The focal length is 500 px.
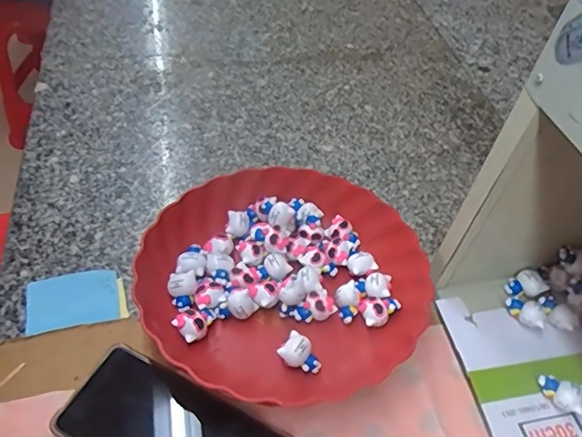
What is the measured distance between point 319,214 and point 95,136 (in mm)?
278

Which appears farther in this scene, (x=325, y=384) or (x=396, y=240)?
(x=396, y=240)

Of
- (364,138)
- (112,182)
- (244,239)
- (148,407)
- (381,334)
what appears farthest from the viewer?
(364,138)

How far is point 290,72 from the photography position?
0.693m

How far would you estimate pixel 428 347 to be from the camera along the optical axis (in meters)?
0.437

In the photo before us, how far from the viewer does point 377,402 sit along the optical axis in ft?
1.305

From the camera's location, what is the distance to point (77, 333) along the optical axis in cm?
41.4

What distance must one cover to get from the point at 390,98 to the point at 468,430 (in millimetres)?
430

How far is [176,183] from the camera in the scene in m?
0.546

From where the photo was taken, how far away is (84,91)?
623mm

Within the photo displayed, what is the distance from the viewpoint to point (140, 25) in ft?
2.387

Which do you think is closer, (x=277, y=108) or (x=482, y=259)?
(x=482, y=259)

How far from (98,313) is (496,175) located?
33.5 centimetres

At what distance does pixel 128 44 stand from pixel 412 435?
0.607 metres

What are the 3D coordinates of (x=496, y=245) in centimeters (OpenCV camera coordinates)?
(17.6, 2.3, 42.8)

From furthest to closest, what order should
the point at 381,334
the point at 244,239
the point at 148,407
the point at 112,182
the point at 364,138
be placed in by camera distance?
the point at 364,138
the point at 112,182
the point at 244,239
the point at 381,334
the point at 148,407

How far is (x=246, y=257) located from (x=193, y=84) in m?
0.302

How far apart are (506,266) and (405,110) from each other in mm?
275

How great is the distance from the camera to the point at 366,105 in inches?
25.83

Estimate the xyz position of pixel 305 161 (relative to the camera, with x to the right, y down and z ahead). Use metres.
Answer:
(0.017, -0.066, 0.582)

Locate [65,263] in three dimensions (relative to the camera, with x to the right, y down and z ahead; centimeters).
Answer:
(-20.9, 4.2, 46.5)

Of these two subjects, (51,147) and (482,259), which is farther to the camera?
(51,147)

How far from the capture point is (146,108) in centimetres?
61.6
